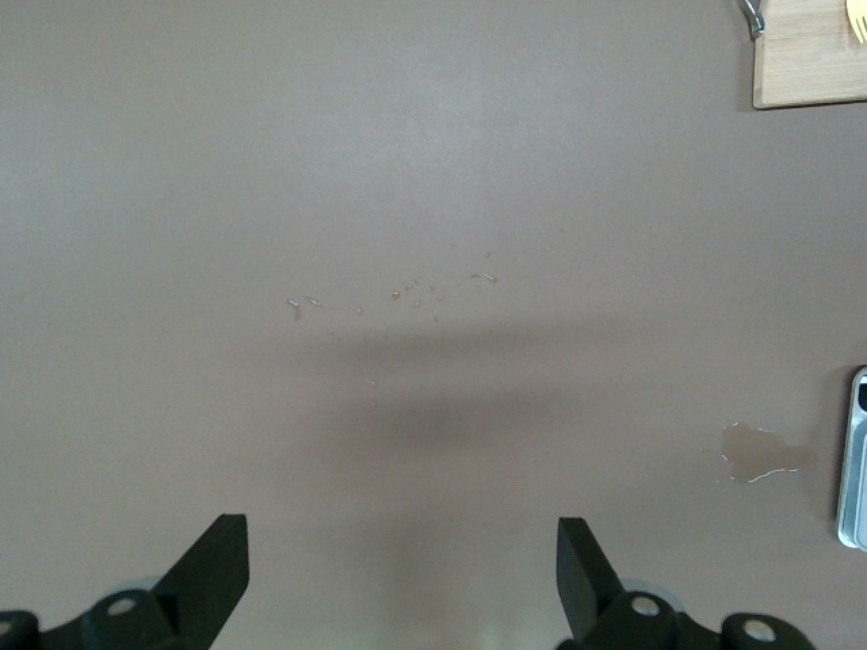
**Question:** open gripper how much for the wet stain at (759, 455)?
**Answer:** about 5.5 centimeters

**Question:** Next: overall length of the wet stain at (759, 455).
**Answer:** about 8.8 centimeters

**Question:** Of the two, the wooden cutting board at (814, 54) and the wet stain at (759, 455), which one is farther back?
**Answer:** the wet stain

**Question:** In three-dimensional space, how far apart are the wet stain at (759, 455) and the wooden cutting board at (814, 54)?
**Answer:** about 39.3 centimeters

